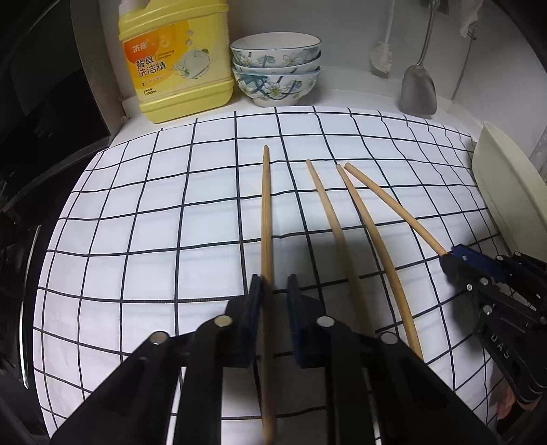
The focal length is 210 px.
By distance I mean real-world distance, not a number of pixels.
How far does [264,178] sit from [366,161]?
0.352ft

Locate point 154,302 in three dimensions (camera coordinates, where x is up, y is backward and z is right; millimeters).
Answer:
(-50, -118, -80)

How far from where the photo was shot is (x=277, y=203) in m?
0.16

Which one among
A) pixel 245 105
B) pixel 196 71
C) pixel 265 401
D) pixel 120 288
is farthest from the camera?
pixel 245 105

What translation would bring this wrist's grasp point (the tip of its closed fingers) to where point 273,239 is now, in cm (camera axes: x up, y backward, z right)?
(2.7, -1.4, 0.0)

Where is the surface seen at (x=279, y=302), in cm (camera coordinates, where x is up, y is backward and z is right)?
(-4.5, -12.2, 0.3)

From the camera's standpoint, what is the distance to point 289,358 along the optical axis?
10.3cm

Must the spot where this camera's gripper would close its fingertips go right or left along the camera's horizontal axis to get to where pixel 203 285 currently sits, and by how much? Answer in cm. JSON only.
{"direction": "left", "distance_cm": 4.5}

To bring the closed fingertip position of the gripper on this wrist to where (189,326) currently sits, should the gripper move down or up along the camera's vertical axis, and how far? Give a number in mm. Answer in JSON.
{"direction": "down", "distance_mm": 25}

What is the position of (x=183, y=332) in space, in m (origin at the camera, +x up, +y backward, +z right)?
(-0.064, -0.109, -0.056)

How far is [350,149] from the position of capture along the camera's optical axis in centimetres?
20.0

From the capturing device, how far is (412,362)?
0.05 metres

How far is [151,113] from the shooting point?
22.2 centimetres

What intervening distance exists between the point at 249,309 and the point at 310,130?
0.19 metres

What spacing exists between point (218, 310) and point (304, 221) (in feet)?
0.28

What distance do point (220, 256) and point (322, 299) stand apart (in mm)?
72

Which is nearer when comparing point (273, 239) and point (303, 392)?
point (303, 392)

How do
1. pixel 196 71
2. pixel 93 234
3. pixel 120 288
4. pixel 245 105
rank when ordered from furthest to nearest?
pixel 245 105
pixel 196 71
pixel 93 234
pixel 120 288

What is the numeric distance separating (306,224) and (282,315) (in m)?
0.07

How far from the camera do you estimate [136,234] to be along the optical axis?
0.14 m

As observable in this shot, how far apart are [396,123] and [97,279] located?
1.224 feet

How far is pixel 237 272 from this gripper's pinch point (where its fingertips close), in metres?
0.02

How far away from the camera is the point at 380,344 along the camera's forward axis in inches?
2.39

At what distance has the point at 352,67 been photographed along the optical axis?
27.8cm

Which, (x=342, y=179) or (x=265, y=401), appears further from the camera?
(x=342, y=179)

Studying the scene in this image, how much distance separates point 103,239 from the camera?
0.14 metres

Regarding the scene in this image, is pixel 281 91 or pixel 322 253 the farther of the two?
pixel 281 91
